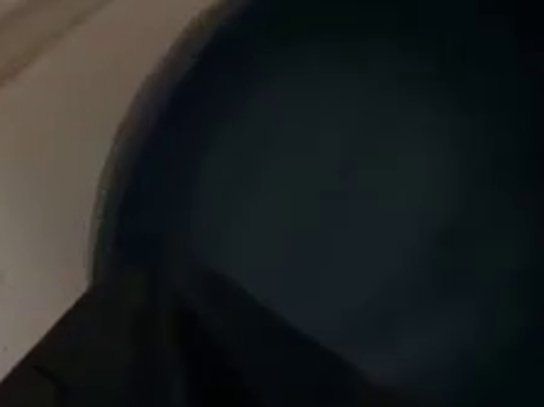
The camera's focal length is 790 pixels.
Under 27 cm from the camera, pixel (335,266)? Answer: yes
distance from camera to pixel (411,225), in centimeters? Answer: 21.3 cm
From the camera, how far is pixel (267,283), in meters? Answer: 0.203 m
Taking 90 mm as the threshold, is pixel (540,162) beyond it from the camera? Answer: yes
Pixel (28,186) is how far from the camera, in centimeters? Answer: 20.0 cm
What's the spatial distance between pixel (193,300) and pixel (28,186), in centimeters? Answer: 12.2 cm
